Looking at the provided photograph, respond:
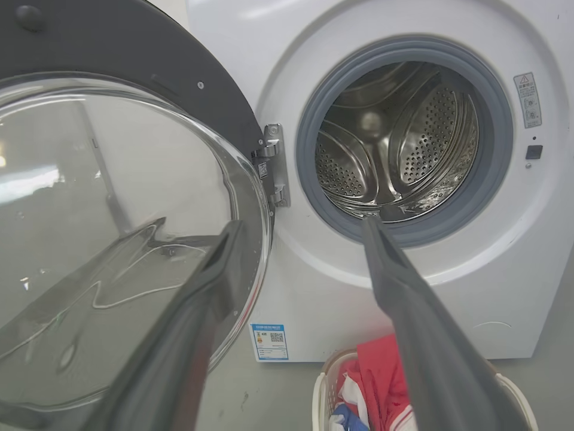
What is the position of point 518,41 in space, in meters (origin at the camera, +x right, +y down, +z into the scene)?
(0.312, -0.237, 0.351)

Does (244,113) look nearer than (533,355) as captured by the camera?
Yes

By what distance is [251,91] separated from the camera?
0.427 meters

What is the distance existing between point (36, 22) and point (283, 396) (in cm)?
68.9

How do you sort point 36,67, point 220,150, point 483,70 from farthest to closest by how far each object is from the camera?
point 483,70
point 220,150
point 36,67

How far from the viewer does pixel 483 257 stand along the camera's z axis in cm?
49.1

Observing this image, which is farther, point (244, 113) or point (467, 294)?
point (467, 294)

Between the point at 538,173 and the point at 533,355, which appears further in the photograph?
the point at 533,355

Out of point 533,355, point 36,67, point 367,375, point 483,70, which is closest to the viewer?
point 36,67

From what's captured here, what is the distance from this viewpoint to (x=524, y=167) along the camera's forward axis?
0.424 m

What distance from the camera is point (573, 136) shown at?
1.230ft

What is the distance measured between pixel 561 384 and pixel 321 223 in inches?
24.03

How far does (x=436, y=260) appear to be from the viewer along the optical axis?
1.690ft

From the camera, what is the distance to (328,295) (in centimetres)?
56.3

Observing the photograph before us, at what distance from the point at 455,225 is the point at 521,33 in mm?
299

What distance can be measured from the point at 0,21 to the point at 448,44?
0.461 meters

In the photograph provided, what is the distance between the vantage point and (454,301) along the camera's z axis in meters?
0.527

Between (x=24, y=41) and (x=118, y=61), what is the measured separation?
0.212ft

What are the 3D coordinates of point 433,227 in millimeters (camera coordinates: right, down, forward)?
(258, 21, 495)

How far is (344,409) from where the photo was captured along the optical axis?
0.483 metres

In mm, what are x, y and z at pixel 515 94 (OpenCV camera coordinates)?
(331, -177, 383)

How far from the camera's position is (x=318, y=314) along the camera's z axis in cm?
58.9

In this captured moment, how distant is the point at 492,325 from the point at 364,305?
0.869 feet
